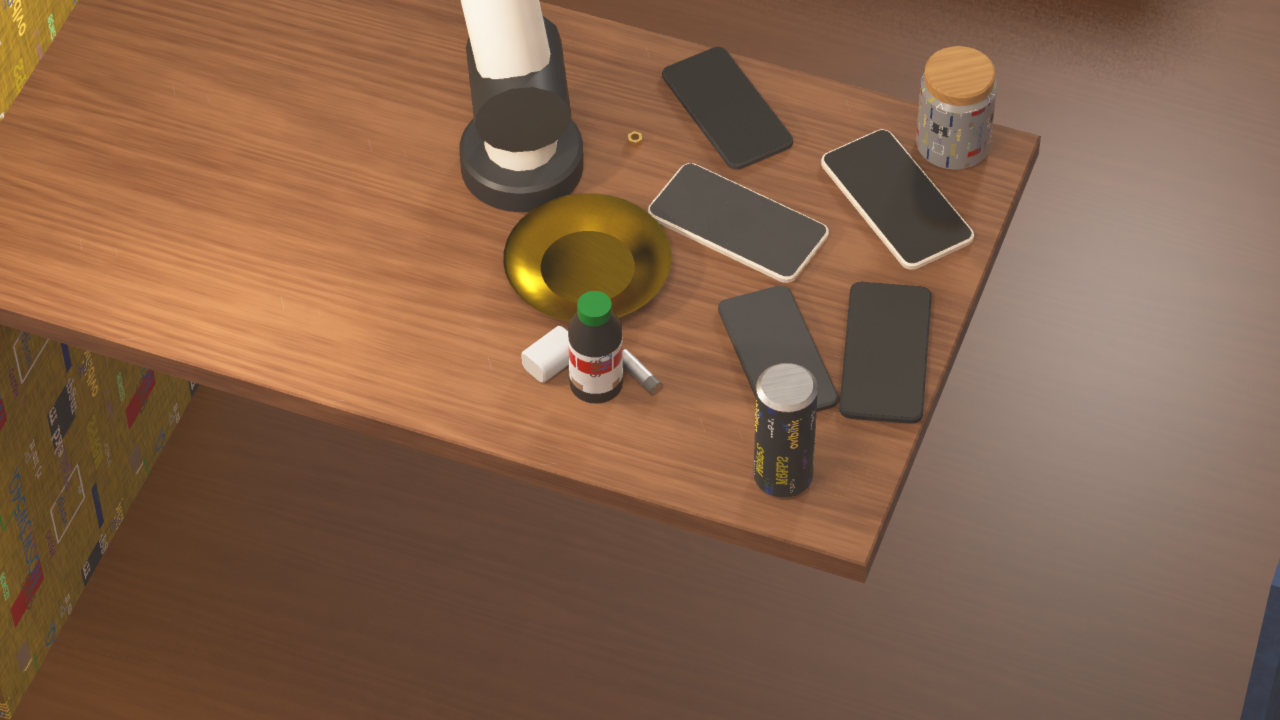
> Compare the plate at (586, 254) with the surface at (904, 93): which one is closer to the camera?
The plate at (586, 254)
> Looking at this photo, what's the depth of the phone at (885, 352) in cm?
333 cm
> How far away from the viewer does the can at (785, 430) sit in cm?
315 cm
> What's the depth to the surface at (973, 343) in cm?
430 cm
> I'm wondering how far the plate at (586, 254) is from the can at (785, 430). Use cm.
35 cm
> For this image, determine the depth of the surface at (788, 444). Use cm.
317 cm
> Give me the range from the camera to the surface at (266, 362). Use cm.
333 cm
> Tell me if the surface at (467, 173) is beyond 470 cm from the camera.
Nope
